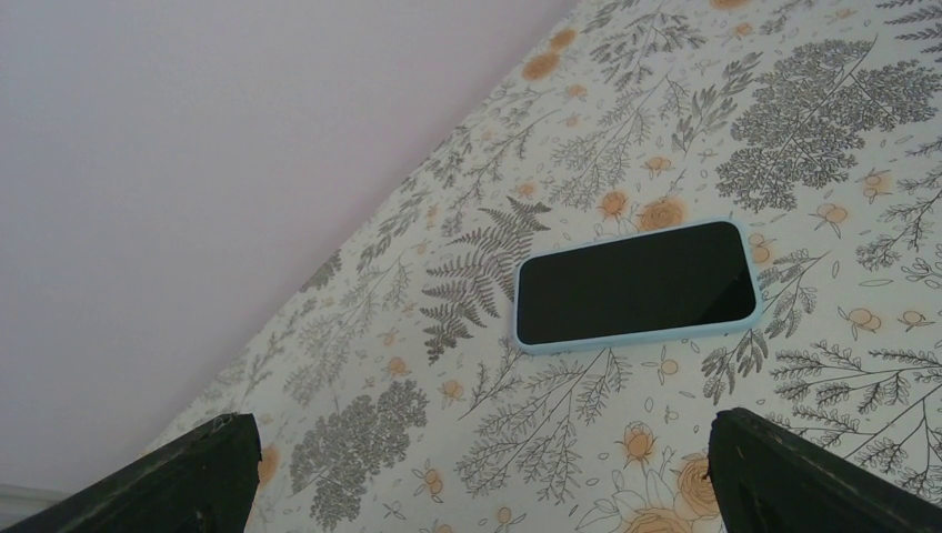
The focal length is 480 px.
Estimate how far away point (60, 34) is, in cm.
31.4
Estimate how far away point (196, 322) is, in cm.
46.3
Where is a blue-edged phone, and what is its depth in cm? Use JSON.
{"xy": [659, 285], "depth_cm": 29.9}
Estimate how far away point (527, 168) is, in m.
0.428
